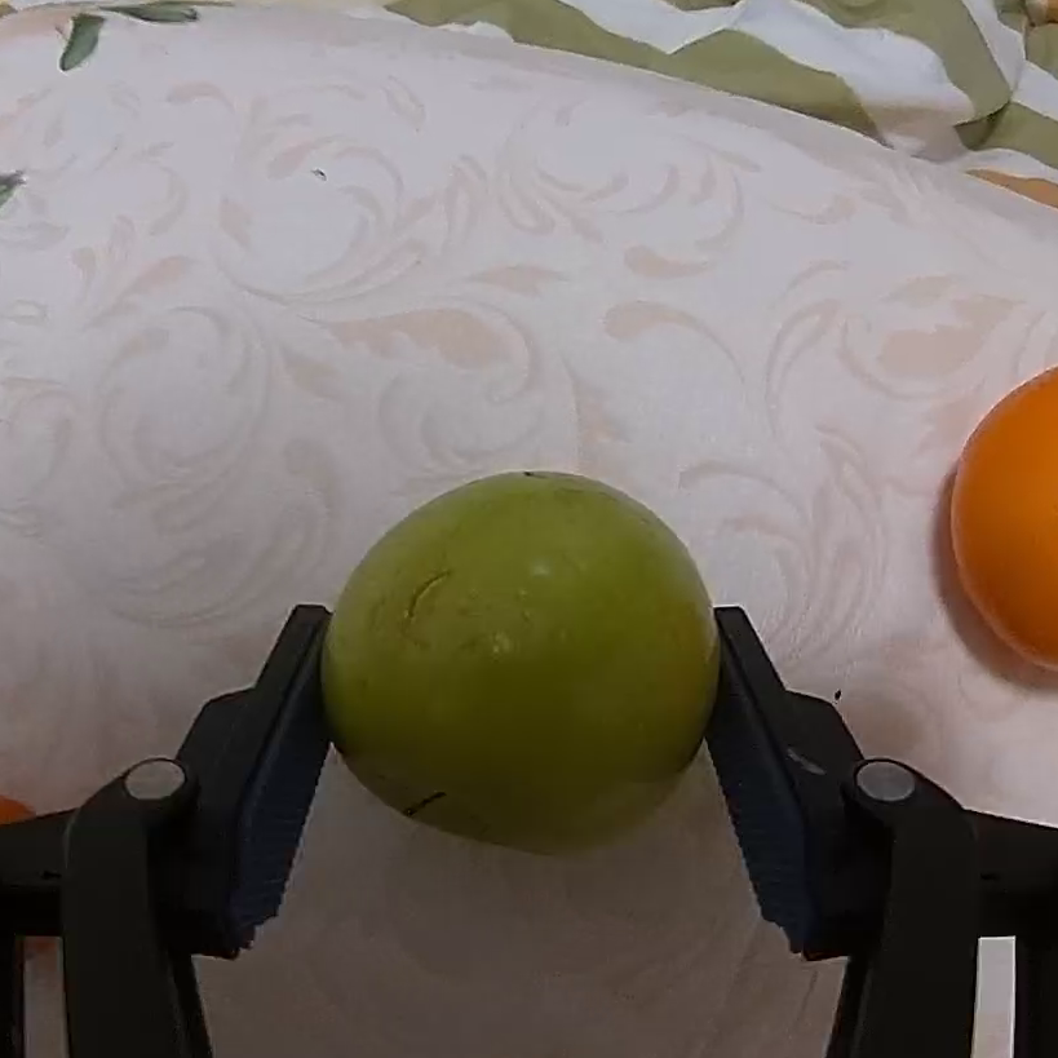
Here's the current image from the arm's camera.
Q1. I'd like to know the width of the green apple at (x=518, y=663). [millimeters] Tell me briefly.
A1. The green apple at (x=518, y=663) has a width of 51 millimeters.

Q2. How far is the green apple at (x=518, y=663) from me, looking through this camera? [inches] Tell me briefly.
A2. The estimated depth of the green apple at (x=518, y=663) from the camera is 3.6 inches.

